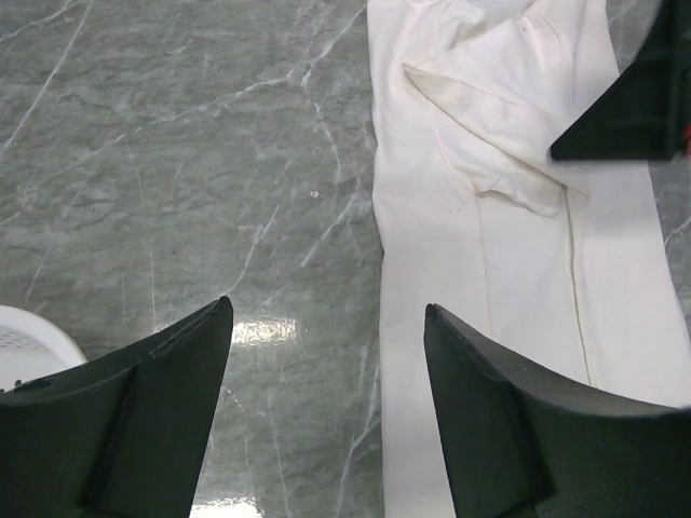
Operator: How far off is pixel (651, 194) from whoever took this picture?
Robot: 0.411 m
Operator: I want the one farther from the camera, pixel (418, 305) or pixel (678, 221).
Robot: pixel (678, 221)
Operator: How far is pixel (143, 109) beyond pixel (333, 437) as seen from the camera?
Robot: 0.053 m
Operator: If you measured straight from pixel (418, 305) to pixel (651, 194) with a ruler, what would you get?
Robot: 0.267 m
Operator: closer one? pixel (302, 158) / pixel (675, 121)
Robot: pixel (675, 121)
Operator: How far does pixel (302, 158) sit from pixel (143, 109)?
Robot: 0.151 m
